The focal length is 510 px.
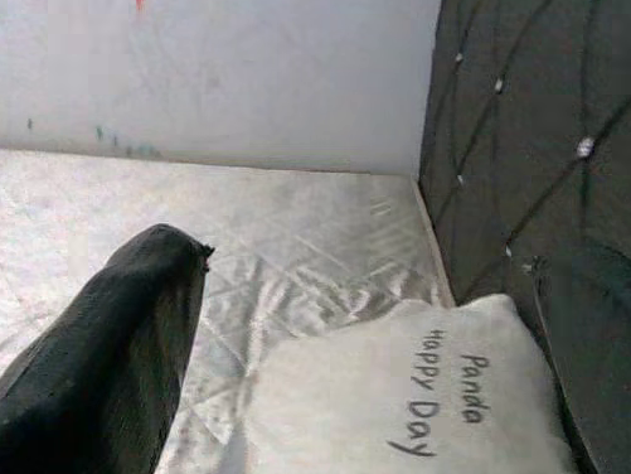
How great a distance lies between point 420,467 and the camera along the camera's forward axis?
35.2 cm

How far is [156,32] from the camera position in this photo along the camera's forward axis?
3.909ft

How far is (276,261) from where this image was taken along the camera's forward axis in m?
0.90

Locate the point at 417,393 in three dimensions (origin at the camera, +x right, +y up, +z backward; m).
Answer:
(0.083, -0.127, -0.415)

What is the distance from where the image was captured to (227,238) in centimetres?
96.2

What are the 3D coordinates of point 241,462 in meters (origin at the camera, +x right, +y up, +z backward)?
(-0.061, -0.184, -0.423)

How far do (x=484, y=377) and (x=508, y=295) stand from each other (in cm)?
15.0

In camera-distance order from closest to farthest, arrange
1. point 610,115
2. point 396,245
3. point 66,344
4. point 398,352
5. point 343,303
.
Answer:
1. point 66,344
2. point 610,115
3. point 398,352
4. point 343,303
5. point 396,245

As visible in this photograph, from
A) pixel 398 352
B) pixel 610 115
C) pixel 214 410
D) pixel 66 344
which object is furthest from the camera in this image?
pixel 214 410

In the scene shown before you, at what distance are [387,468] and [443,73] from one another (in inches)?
32.81

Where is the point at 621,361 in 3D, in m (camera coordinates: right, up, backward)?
(0.045, -0.018, -0.074)

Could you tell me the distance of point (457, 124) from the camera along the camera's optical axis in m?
0.86

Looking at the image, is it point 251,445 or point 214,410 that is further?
point 214,410

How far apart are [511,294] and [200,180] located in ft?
2.70

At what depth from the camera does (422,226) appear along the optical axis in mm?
1021

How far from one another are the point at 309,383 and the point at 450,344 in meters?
0.13

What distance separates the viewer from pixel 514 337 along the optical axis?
1.567ft

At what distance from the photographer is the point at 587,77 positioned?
0.43 metres

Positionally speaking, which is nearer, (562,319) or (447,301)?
(562,319)

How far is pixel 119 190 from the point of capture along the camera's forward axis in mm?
1138

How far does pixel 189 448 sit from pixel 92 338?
55.9 cm

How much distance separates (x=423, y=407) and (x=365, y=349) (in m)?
0.10
